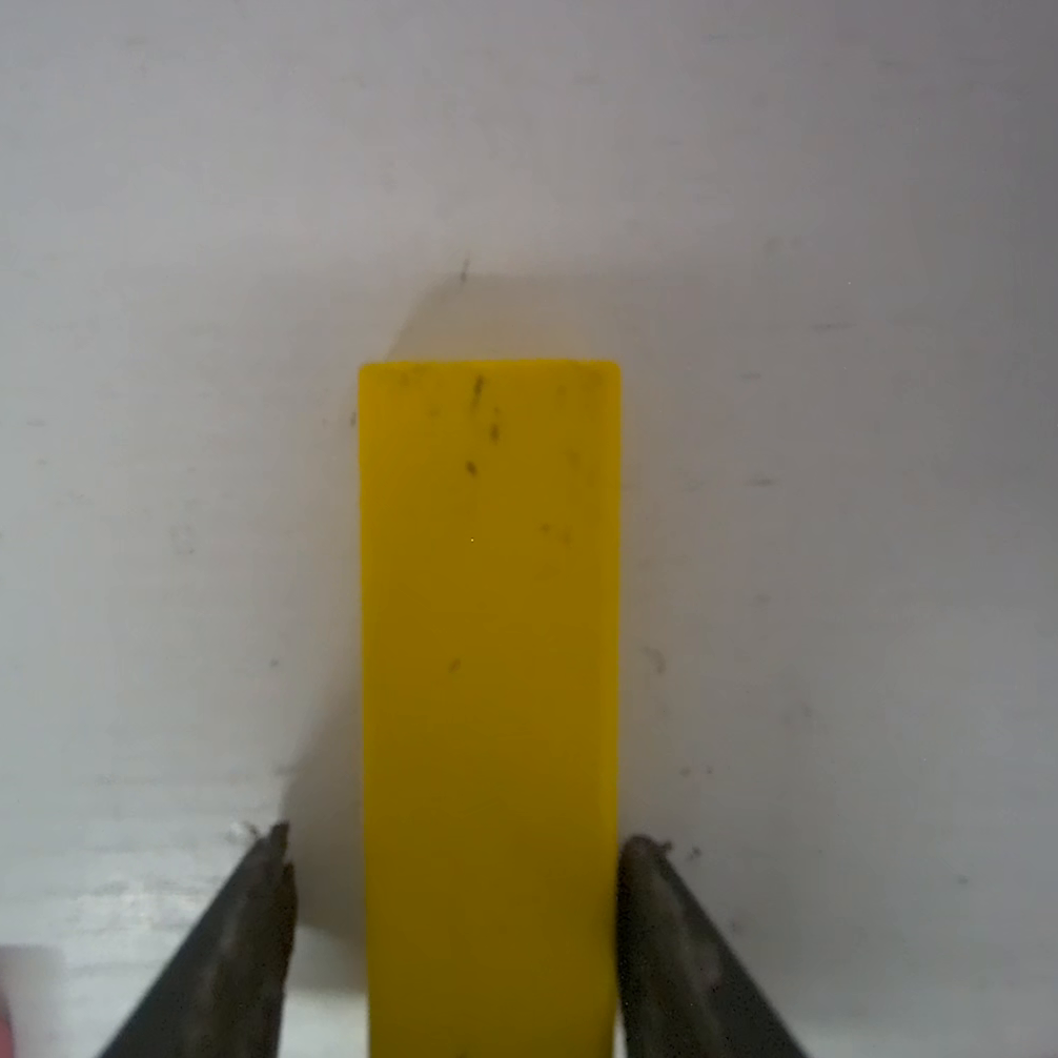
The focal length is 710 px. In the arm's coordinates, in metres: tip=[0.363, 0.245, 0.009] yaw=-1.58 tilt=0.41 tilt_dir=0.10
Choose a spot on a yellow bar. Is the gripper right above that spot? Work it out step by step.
Yellow bar: pixel (491, 702)
Spot straight below the gripper: (468, 887)
Gap right in the image ≈ 0.002 m
Gap up in the image ≈ 0.028 m
Image right, in the arm's axes = (cos(yaw), sin(yaw)) = (cos(-1.58), sin(-1.58)) = (-0.009, -1.000)
Image up, in the arm's axes = (-sin(yaw), cos(yaw)) = (1.000, -0.009)
Move = gap right × image right + gap up × image up = 0.002 × (-0.009, -1.000) + 0.028 × (1.000, -0.009) = (0.028, -0.002) m
Target = tip + move = (0.363, 0.245) + (0.028, -0.002) = (0.391, 0.243) m
Distance to move = √(0.028² + (-0.002)²) = 0.028 m
Lined up (within 0.02 m)? 0.028 ≥ 0.02, so no
